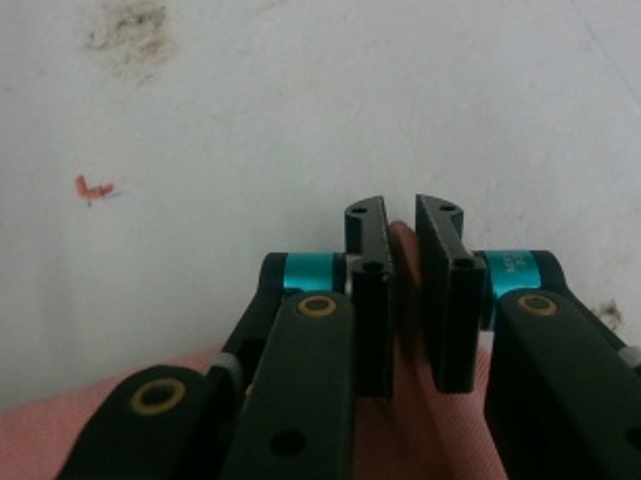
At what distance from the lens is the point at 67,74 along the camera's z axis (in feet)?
0.465

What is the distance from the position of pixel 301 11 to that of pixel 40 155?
8.8 centimetres

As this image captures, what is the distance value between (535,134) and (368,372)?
0.277 feet

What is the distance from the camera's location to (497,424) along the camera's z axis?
0.234ft

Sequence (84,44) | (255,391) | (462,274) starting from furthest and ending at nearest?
(84,44)
(462,274)
(255,391)

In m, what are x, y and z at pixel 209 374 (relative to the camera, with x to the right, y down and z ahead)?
(-0.015, 0.019, 0.065)

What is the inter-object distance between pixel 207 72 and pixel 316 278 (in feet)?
0.276

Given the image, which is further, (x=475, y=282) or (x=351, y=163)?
(x=351, y=163)

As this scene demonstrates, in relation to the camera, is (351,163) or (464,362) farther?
(351,163)

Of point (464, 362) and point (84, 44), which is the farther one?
point (84, 44)

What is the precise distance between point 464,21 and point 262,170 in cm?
7.8

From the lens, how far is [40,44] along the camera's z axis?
0.146 meters

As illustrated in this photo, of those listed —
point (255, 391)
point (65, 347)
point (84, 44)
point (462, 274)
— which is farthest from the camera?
point (84, 44)

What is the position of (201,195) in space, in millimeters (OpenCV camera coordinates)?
(-32, -12, 125)

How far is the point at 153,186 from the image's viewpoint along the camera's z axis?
127 millimetres

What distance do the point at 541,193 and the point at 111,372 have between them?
11.7 cm

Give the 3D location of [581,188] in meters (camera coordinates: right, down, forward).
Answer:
(0.069, -0.014, 0.115)

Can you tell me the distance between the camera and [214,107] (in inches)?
5.25

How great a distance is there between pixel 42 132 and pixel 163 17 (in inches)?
2.00

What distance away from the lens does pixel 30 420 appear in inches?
3.59

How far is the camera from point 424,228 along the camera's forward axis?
9.2cm

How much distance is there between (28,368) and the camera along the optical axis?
0.113 m

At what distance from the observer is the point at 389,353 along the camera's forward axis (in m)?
0.080
